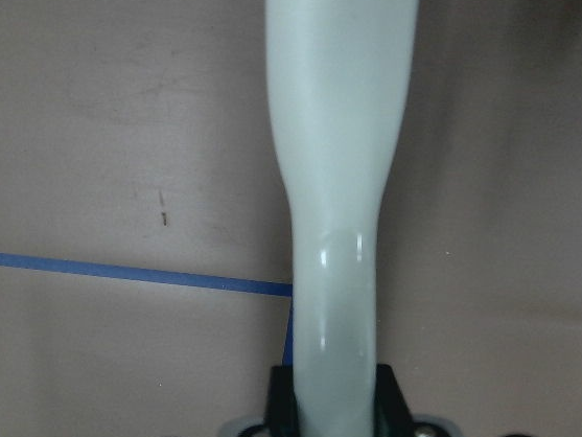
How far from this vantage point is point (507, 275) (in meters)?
0.355

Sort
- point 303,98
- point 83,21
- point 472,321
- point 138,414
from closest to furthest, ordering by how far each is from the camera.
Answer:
1. point 303,98
2. point 83,21
3. point 472,321
4. point 138,414

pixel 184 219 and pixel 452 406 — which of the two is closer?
pixel 184 219

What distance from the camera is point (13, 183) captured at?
0.338 metres

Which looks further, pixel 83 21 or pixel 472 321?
pixel 472 321

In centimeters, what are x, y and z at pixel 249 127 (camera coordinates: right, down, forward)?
(-2.8, -6.1, 32.6)

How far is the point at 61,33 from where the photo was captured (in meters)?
0.310

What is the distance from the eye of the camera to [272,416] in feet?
0.406

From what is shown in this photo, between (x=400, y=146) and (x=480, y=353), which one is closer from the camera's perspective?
(x=400, y=146)

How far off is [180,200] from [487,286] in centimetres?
23.3

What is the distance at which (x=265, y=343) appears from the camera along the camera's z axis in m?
0.374

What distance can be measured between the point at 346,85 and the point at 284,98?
0.67 inches

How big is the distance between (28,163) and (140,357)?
0.538ft

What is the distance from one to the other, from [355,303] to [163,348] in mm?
281

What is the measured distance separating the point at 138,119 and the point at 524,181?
26.7cm

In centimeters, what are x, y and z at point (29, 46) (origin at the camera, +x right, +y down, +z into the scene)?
(-16.7, -11.0, 31.2)

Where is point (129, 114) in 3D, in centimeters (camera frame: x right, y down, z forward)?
(-10.7, -6.9, 32.4)

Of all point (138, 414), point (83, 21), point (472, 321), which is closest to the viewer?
point (83, 21)

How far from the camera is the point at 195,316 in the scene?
36.7cm

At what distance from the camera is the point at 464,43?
30.9cm

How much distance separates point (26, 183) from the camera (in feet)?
1.110

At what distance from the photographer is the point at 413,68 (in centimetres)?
31.4
